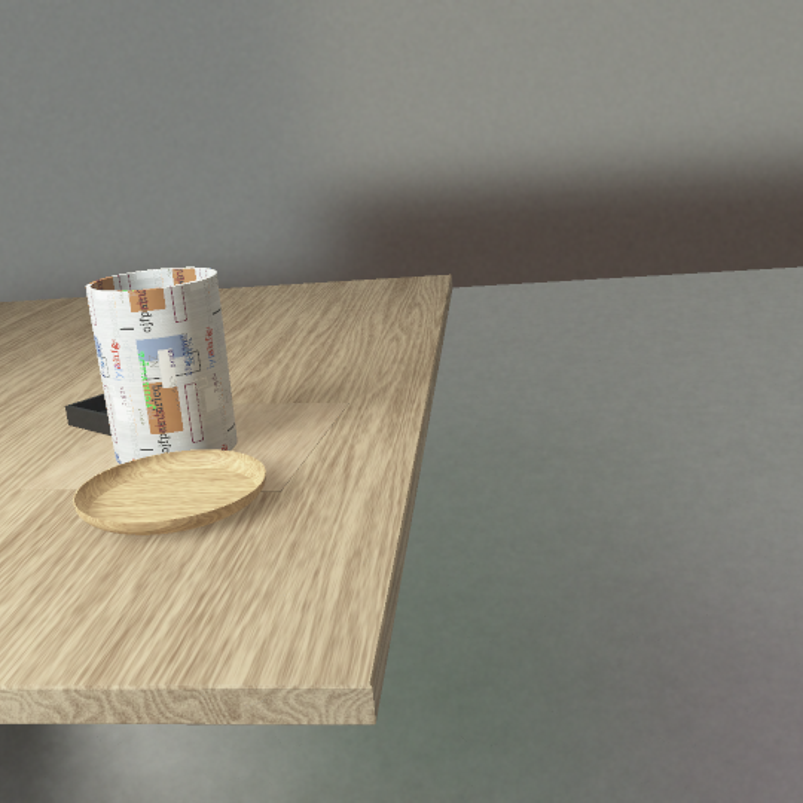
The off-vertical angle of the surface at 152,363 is 0 degrees.
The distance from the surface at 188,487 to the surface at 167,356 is 13 centimetres.
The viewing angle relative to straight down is 73 degrees.
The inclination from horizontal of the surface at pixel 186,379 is 90 degrees.
